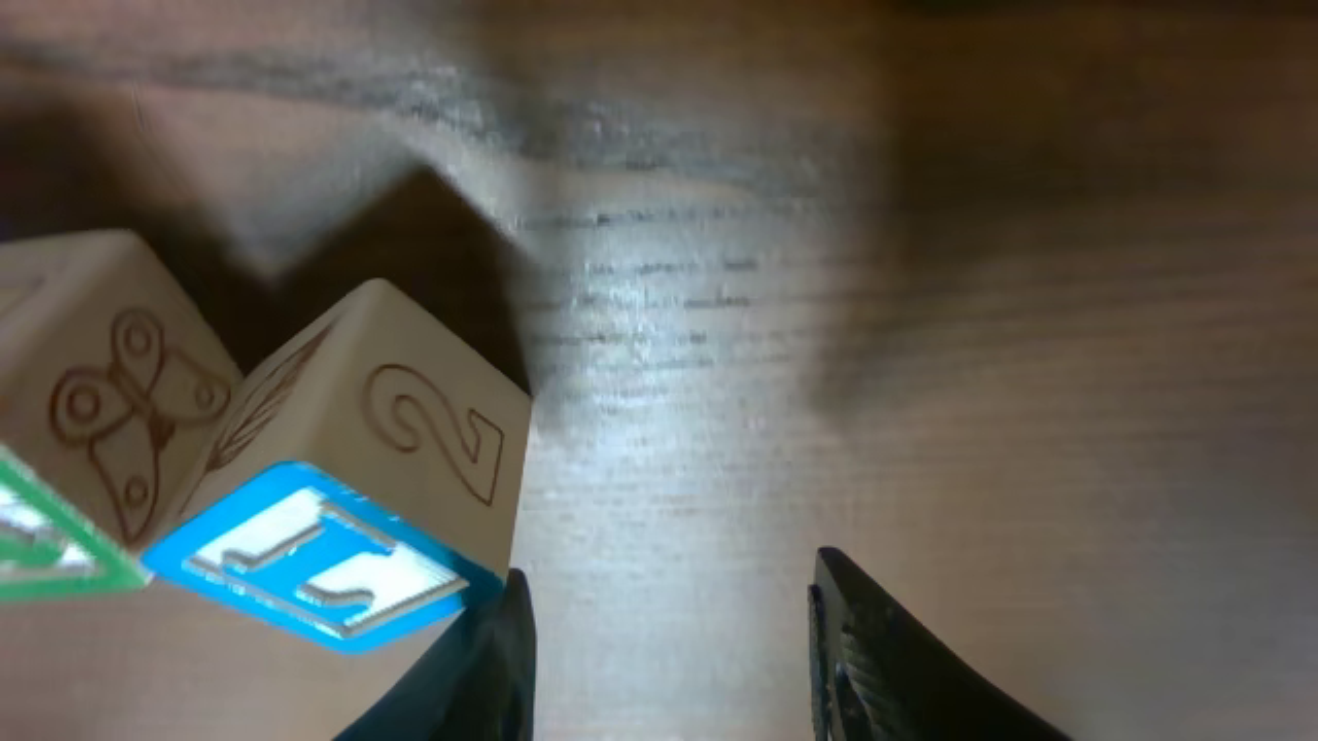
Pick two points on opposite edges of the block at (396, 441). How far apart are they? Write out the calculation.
Actual span: about 4.2 cm
Edge pixels: (291, 628), (455, 338)
Apparent span = sqrt((455 - 291)^2 + (628 - 338)^2) = 333 px
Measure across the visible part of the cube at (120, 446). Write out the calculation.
Actual span: about 4.1 cm
Edge pixels: (120, 231), (120, 587)
Apparent span = 587 - 231 = 356 px
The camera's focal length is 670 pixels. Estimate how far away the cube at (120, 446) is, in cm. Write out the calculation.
Depth = focal length * actual span / apparent span = 670 * 4.1 / 356 = 7.7 cm
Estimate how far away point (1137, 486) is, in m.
0.118
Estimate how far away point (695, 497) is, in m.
0.116
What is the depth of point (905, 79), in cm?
6.9
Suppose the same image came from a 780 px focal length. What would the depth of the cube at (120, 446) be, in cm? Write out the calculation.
Depth = focal length * actual span / apparent span = 780 * 4.1 / 356 = 9.0 cm
